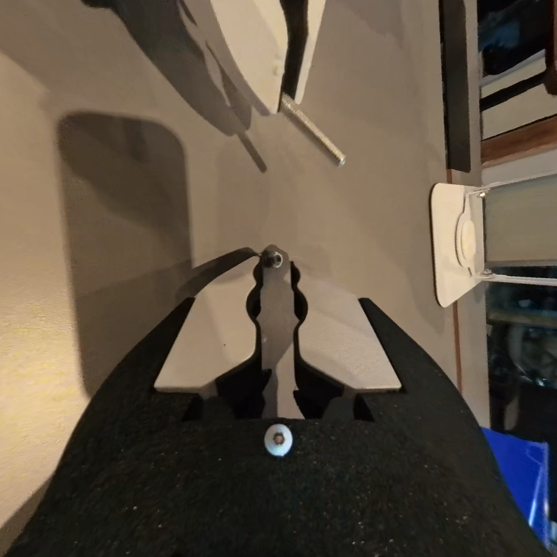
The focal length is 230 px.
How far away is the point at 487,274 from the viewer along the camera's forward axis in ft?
1.249

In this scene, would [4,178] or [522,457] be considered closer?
[4,178]

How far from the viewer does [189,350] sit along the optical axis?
72 millimetres

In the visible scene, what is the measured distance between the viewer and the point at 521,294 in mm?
3204

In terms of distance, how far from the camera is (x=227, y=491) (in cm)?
4.1

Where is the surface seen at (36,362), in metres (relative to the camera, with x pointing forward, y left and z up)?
(0.089, 0.093, -0.032)

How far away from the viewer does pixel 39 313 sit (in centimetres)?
9.0

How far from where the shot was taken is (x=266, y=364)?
154 millimetres

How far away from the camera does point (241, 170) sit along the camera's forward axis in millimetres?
140

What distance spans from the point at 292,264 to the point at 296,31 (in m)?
0.091

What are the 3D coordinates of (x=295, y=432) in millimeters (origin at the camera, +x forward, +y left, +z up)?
(49, -4, -33)

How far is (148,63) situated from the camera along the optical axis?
110 millimetres

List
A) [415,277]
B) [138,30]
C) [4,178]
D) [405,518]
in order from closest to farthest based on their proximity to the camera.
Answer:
1. [405,518]
2. [4,178]
3. [138,30]
4. [415,277]

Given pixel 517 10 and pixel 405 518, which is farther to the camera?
pixel 517 10

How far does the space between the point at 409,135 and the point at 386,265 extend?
0.156m

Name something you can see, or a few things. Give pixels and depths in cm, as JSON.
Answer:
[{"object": "black strip", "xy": [455, 90], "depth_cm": 34.7}, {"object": "small silver nut", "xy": [272, 258], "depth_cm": 15.0}]

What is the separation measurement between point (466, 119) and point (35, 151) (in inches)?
21.16

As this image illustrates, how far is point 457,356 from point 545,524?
0.190 meters
